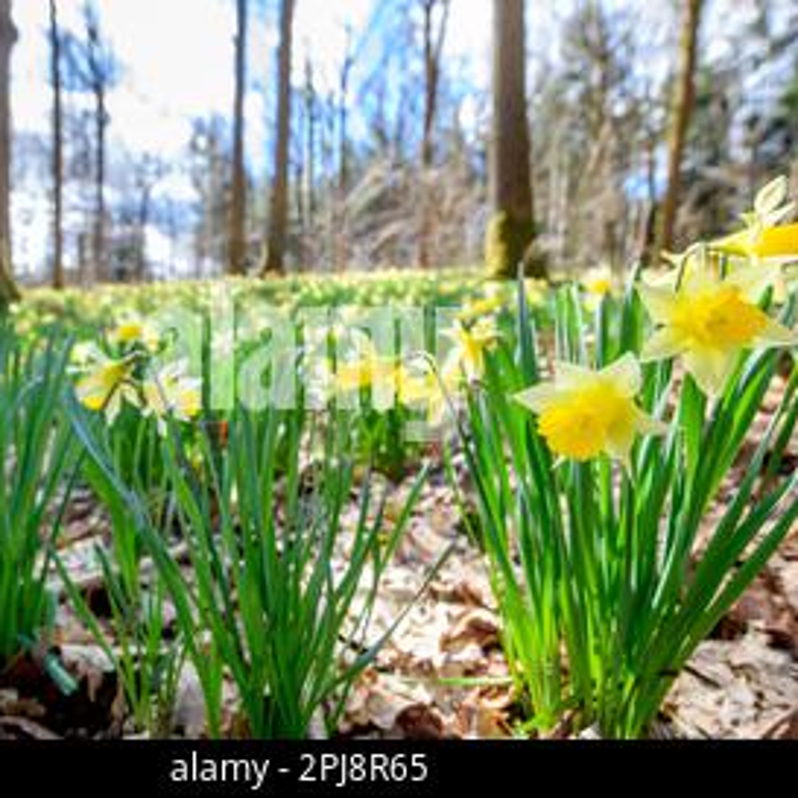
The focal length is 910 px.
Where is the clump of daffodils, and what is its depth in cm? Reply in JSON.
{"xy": [650, 463], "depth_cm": 43.2}
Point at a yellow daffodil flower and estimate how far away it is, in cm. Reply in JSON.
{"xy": [711, 323], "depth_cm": 38.7}
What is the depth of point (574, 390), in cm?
39.1
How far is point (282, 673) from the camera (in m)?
0.419
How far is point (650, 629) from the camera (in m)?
0.416
